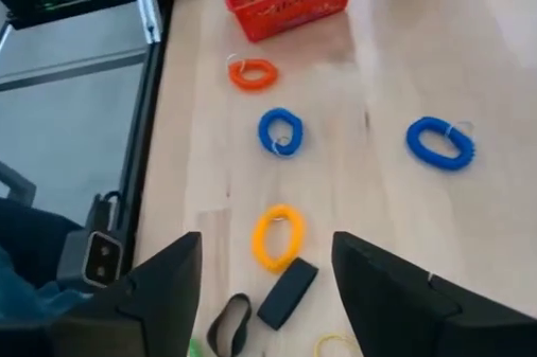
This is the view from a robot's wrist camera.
how long is the black clip
In inches, please. Tell me briefly.
Roughly 2.2 in.
Edge to edge, how wide is the black clip in inches? Tell me briefly.
Maybe 0.9 in.
How far into the scene is the black clip, counting from the camera in inches? Tell me briefly.
10.6 in or so.
